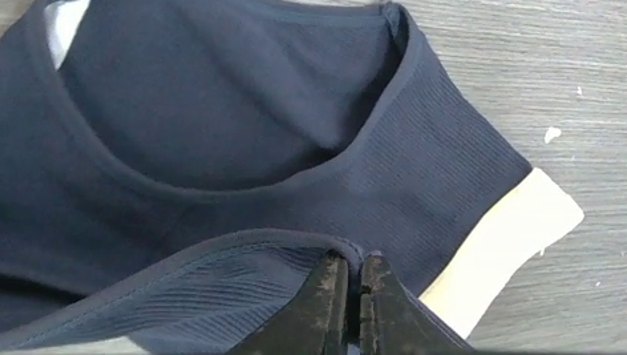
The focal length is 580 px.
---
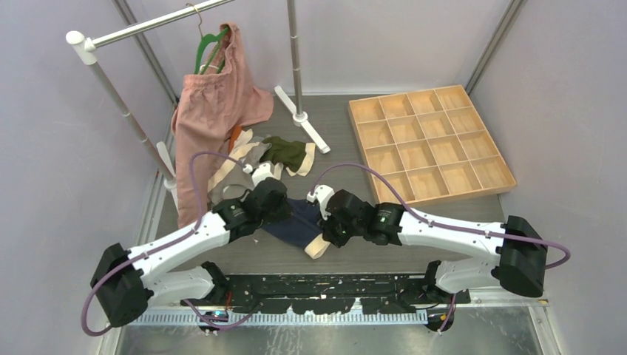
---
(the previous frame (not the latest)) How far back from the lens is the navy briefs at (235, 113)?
about 229 millimeters
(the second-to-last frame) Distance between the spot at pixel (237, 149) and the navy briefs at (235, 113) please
about 14 millimeters
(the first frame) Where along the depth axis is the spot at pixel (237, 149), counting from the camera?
about 232 millimeters
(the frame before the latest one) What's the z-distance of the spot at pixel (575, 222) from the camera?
about 279 millimeters
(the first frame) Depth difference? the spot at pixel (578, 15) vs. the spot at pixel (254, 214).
about 46 millimeters
